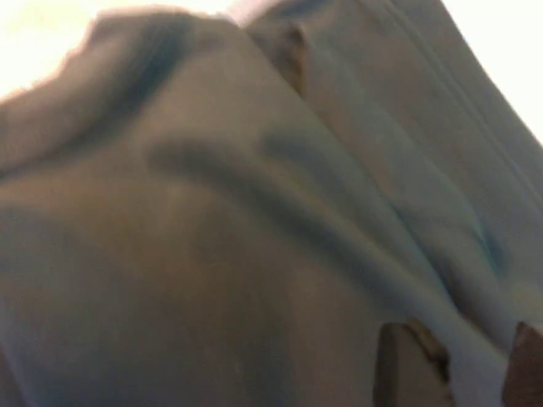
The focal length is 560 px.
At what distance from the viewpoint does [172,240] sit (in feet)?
0.705

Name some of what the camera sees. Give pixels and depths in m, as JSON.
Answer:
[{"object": "shirt", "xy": [197, 244], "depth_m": 0.215}]

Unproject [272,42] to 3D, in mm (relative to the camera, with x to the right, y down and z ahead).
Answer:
(0, -68, 238)

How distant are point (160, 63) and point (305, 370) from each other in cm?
13.6

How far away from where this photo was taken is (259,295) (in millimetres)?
213

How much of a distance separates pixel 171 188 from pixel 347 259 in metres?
0.074

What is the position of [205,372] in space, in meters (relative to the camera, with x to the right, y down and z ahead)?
(-0.024, 0.063, 0.205)

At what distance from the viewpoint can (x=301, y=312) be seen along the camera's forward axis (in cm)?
21.2

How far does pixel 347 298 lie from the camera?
8.39 inches

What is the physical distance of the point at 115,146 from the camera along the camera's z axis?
0.739ft

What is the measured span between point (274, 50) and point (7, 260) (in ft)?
0.448

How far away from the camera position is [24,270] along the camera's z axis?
0.687ft

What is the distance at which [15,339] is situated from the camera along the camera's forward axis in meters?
0.203

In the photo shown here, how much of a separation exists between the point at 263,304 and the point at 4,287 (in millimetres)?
98

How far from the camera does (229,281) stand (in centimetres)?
21.3
